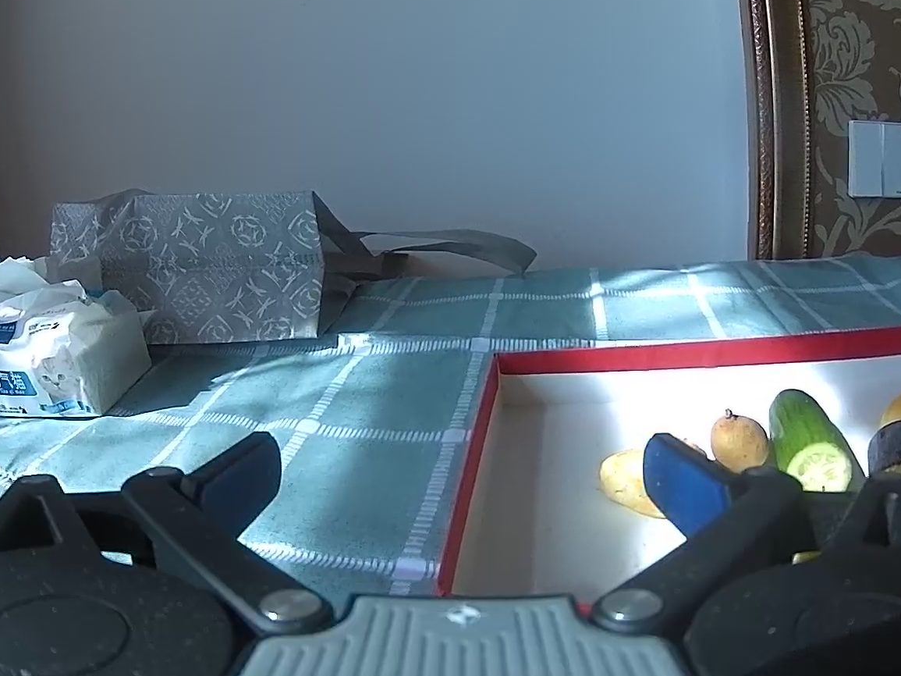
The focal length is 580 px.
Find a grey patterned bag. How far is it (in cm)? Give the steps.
Location: (218, 268)
Endpoints: (292, 338), (293, 192)
Size in the image = √((293 − 292)² + (338 − 192)²) = 146 px
Physical size ≈ 11.3 cm
Distance = focal length × physical size / size in the image = 580 × 11.3 / 146 = 44.9 cm
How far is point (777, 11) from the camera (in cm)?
50.2
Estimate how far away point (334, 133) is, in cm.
70.8
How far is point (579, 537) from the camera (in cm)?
23.2
